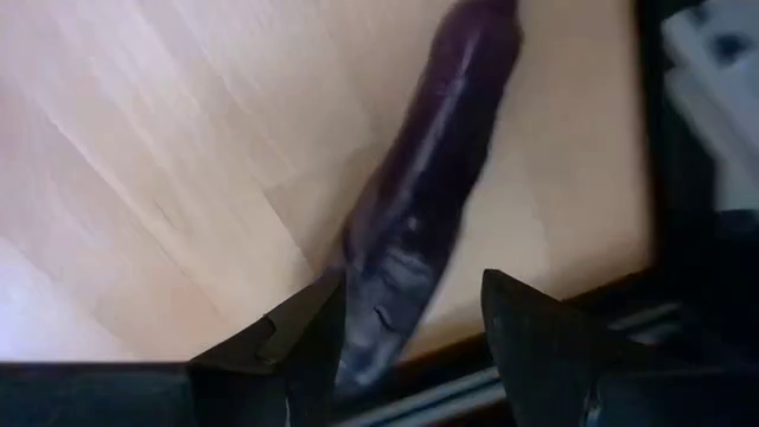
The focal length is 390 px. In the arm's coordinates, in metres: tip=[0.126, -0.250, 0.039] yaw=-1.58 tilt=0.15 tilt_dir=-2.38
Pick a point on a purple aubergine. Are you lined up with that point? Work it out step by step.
Purple aubergine: at (439, 166)
Spot straight below the gripper: (407, 250)
Error right in the image: about 0.010 m
Error up in the image: about 0.027 m
Image right, in the arm's axes = (cos(yaw), sin(yaw)) = (cos(-1.58), sin(-1.58)) = (-0.009, -1.000)
Image up, in the arm's axes = (-sin(yaw), cos(yaw)) = (1.000, -0.009)
Move = error right * image right + error up * image up = 0.010 * (-0.009, -1.000) + 0.027 * (1.000, -0.009) = (0.027, -0.010) m
New position = tip + move = (0.126, -0.250) + (0.027, -0.010) = (0.153, -0.260) m
Length of the move = sqrt(0.027^2 + (-0.010)^2) = 0.029 m
Lined up (within 0.02 m)? 0.029 >= 0.02, so no
